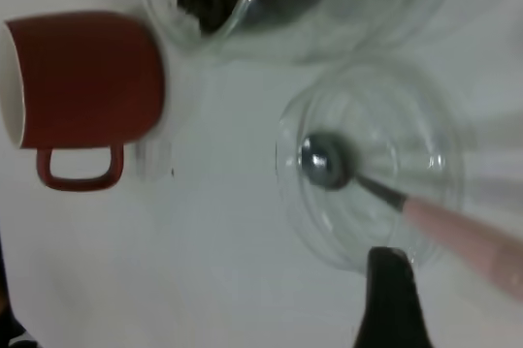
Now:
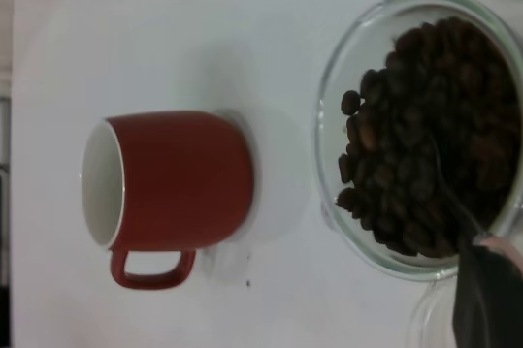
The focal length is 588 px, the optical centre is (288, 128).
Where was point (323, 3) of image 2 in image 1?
out of view
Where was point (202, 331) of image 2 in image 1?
[145, 231]
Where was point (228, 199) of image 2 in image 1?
[137, 91]
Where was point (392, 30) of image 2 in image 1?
out of view
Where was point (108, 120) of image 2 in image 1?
[6, 22]
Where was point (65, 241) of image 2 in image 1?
[33, 188]
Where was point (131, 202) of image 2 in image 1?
[31, 94]
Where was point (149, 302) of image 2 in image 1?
[103, 220]
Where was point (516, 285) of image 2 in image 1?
on the gripper
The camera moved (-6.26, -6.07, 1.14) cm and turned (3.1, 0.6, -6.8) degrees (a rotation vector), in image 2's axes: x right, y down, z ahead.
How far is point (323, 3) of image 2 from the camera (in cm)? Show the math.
Same point in image 1: out of view, so can't triangulate
Estimated depth ≈ 33.7 cm
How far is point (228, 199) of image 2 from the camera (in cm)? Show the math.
Same point in image 1: (137, 91)
Lens distortion: small
Corrected for the turn = (137, 91) rotated by (-3.1, -0.6, 6.8) degrees = (134, 105)
Parallax in x = 134 − 228 = -94 px
Pixels from centre = 134 − 288 = -154 px
Depth = (focal length × move right − pixels from centre × move ahead) / parallax = (588 × (-6.26) − (-154) × 1.14) / (-94) = (-3680.88 − (-175.56)) / (-94) = -3505.32 / (-94) = 37.3 cm
